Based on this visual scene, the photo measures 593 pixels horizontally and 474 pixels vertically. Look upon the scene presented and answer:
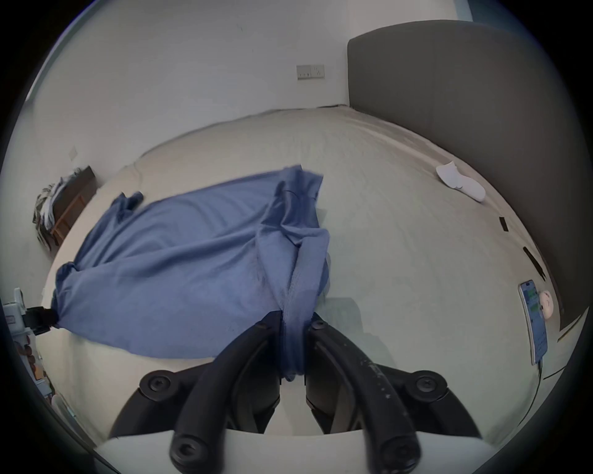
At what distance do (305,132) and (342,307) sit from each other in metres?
0.536

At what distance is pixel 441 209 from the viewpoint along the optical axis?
21.7 centimetres

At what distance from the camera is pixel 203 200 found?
0.899 feet

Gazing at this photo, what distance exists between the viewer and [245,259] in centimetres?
19.0

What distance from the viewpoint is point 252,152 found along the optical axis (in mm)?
423

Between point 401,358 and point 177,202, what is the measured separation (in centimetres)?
40.0

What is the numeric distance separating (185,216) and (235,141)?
16.02 inches

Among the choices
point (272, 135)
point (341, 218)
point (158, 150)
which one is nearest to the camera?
point (341, 218)

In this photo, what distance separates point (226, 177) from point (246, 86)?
0.939m

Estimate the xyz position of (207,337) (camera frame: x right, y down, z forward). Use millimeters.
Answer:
(-86, 95, 136)

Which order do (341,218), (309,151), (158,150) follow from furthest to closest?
1. (158,150)
2. (309,151)
3. (341,218)

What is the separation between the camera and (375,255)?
7.20 inches

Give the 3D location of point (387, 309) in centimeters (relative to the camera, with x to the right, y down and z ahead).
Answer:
(8.6, 6.7, 14.2)

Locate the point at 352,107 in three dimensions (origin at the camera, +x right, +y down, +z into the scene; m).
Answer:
(0.356, -0.826, 0.876)

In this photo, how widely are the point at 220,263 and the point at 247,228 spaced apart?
0.184ft

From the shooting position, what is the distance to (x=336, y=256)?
0.617ft

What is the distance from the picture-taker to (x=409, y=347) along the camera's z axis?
0.375 ft

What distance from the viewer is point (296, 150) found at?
1.295 ft

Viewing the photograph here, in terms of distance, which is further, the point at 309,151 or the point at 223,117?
the point at 223,117

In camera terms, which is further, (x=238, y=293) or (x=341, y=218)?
(x=341, y=218)

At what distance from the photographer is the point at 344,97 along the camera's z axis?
3.010ft

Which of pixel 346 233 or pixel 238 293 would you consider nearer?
pixel 238 293

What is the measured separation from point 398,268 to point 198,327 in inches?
8.50
